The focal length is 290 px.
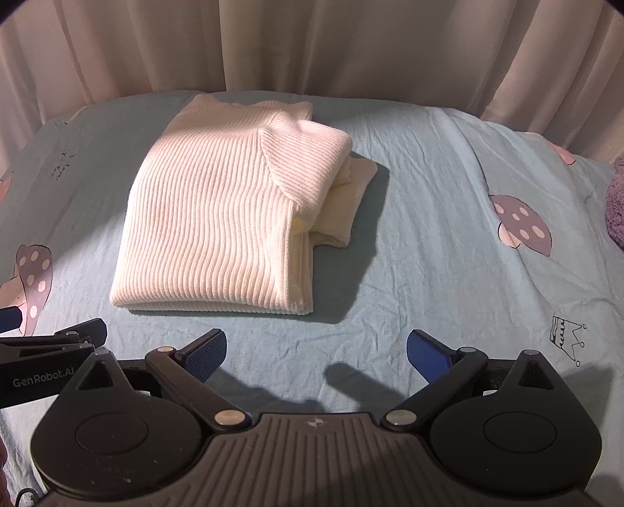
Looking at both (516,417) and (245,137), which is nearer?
(516,417)

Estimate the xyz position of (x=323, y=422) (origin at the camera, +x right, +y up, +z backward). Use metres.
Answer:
(0.002, -0.034, -0.056)

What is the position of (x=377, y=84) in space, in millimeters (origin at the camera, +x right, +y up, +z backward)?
(114, 324, -451)

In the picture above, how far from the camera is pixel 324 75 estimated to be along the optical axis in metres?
0.446

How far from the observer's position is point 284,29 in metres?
0.367

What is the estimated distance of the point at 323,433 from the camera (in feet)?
0.171

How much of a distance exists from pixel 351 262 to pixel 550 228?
0.858ft

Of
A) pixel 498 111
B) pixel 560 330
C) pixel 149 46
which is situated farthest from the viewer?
pixel 498 111

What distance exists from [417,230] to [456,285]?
67 mm

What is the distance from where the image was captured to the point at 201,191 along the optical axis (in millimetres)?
226

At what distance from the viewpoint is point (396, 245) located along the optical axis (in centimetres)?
25.7

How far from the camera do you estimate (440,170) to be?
31.0 cm

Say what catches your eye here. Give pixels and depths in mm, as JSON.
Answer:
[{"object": "sheet", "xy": [429, 273], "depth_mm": 241}, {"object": "sweater", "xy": [218, 218], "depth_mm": 218}, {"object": "curtain", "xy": [312, 43], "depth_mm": 389}]

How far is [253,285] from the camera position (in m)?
0.198

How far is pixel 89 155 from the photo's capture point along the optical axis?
0.335 metres

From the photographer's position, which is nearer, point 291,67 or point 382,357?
point 382,357

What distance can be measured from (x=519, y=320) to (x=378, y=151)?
241mm

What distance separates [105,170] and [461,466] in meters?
0.455
